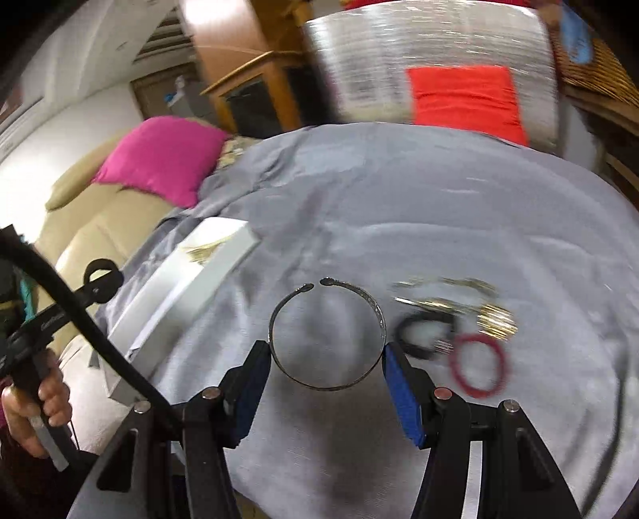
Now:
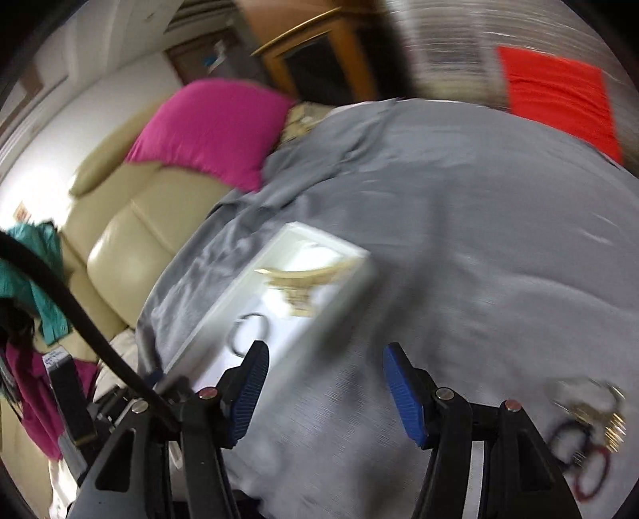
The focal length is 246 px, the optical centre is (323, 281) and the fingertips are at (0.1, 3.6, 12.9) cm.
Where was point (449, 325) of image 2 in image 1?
[302, 262]
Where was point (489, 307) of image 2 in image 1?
[339, 249]
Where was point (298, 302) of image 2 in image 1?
[202, 263]
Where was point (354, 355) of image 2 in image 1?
[229, 285]
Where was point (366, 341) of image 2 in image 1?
[240, 276]
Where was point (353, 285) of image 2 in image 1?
[236, 243]
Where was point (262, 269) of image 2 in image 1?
[183, 248]
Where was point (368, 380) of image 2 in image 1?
[236, 299]
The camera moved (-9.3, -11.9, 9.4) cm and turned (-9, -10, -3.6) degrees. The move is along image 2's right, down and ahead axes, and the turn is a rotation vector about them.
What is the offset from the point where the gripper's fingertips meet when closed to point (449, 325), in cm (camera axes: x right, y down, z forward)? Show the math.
Match in image 1: (302, 262)
Lens distortion: significant, but it mostly cancels in the depth
Corrected for the turn = (302, 262) rotated by (9, 10, 3.6) degrees = (348, 222)
Shift in y = 222 - 325 = -103 px
Pixels from centre = 222 - 281 = -59 px
Depth = (focal length * move down - pixels from centre * move ahead) / shift = (246 * (-11.9) - (-59) * 9.4) / (-103) = (-2927.4 - (-554.6)) / (-103) = -2372.8 / (-103) = 23.0 cm
Right of the camera ~ 13.1 cm
Down from the camera ~ 4.7 cm
From the fingertips = (right, down, depth) - fingertips = (13.1, 4.7, 23.0) - (0.1, 3.6, 12.9) = (13.0, 1.1, 10.1) cm
Between the fingers? no
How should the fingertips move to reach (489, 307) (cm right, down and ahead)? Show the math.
Match in image 1: (339, 249)
Lens distortion: too large to triangulate
Estimated depth ~ 21.8 cm
Right of the camera ~ 17.7 cm
Down from the camera ~ 2.8 cm
From the fingertips = (right, down, depth) - fingertips = (17.7, 2.8, 21.8) - (0.1, 3.6, 12.9) = (17.6, -0.8, 8.9) cm
Between the fingers? no
